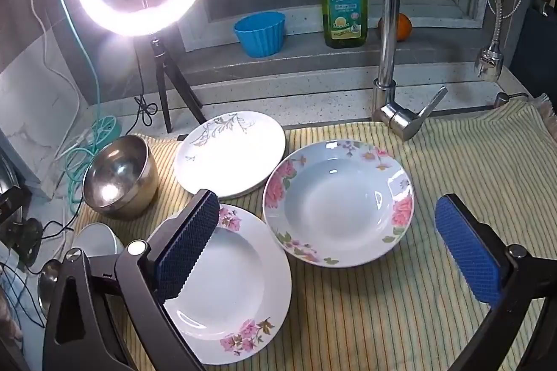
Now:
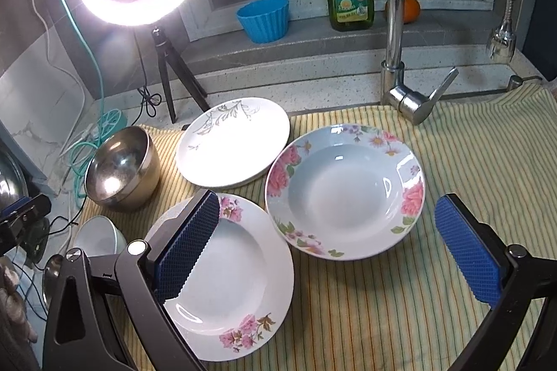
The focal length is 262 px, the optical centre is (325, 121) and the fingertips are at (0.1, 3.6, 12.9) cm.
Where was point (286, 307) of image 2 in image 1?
[285, 312]
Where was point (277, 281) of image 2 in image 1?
[275, 288]
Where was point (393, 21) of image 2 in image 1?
[386, 40]
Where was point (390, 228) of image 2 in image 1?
[381, 237]
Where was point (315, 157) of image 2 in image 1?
[310, 171]
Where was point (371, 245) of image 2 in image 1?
[363, 253]
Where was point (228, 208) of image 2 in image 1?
[227, 218]
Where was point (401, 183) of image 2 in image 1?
[391, 196]
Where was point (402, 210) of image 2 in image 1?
[392, 221]
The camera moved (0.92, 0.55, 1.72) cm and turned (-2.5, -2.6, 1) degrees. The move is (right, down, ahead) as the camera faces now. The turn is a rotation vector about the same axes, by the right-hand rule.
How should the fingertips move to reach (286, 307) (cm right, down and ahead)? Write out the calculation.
In image 1: (285, 312)
Lens distortion: large, but it has little effect on this depth
Corrected for the turn = (285, 312) rotated by (2.5, 2.6, -1) degrees = (301, 295)
Disparity in x = 301 - 286 = 15 px
Pixels from centre = 301 - 325 = -24 px
Depth = (focal length * move right - pixels from centre * move ahead) / disparity = (262 * 0.92 - (-24) * 1.72) / 15 = (241.04 - (-41.28)) / 15 = 282.32 / 15 = 18.8 cm
Right of the camera: about -3.4 cm
Down from the camera: about 16.6 cm
Offset = (right, down, depth) - fingertips = (-3.4, 16.6, 18.8) - (0.1, 3.6, 12.9) = (-3.5, 13.0, 5.9) cm
Would closing now pinch that exact spot? no
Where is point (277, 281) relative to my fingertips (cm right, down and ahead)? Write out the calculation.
In image 1: (275, 288)
Lens distortion: large, but it has little effect on this depth
Corrected for the turn = (275, 288) rotated by (2.5, 2.6, -1) degrees = (291, 272)
Disparity in x = 291 - 277 = 14 px
Pixels from centre = 291 - 325 = -34 px
Depth = (focal length * move right - pixels from centre * move ahead) / disparity = (262 * 0.92 - (-34) * 1.72) / 14 = (241.04 - (-58.48)) / 14 = 299.52 / 14 = 21.4 cm
Right of the camera: about -4.6 cm
Down from the camera: about 15.4 cm
Offset = (right, down, depth) - fingertips = (-4.6, 15.4, 21.4) - (0.1, 3.6, 12.9) = (-4.7, 11.8, 8.5) cm
Would closing now pinch that exact spot? no
